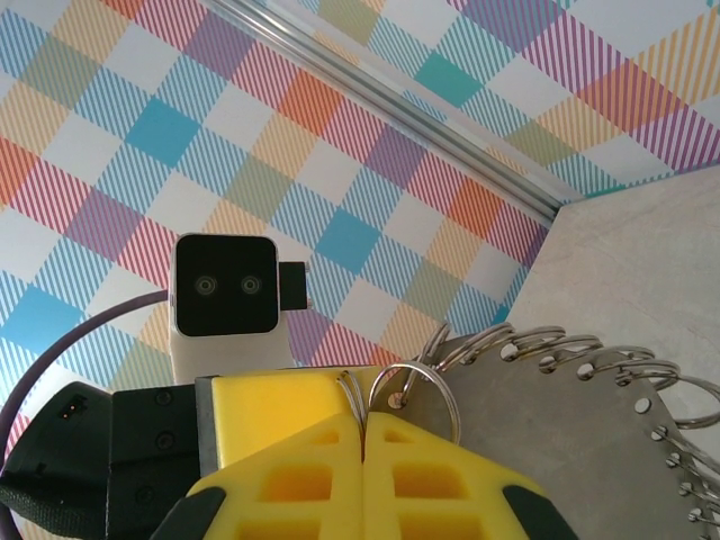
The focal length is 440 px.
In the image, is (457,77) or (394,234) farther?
(394,234)

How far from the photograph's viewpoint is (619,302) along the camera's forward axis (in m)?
0.53

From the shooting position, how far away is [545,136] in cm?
66.0

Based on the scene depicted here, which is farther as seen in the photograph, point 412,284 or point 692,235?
point 412,284

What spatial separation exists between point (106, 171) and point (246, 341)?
64.5cm

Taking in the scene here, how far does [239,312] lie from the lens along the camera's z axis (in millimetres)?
182

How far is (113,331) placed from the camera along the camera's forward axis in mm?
688

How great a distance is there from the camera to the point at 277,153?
74.7 cm

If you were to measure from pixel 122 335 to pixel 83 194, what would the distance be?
23.0cm

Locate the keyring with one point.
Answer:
(540, 350)

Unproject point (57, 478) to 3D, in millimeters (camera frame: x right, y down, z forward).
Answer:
(-131, 92, 194)

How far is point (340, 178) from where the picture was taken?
766mm

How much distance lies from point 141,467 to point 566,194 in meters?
0.80

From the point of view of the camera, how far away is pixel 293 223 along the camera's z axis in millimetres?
747

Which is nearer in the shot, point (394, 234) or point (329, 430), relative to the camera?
point (329, 430)

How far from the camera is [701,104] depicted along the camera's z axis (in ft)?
1.55

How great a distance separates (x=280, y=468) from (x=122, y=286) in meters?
0.71

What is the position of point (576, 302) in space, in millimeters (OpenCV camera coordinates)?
(305, 42, 605)
